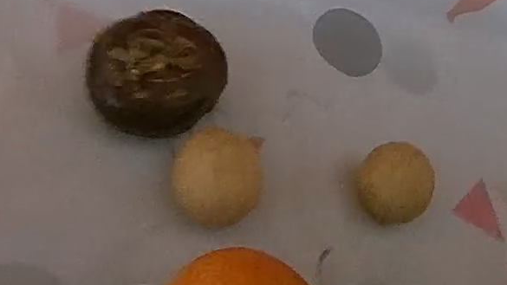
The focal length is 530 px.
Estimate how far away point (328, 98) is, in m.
0.194
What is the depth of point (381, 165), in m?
0.164
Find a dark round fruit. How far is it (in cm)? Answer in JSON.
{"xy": [158, 71], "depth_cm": 15.1}
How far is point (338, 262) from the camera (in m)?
0.160
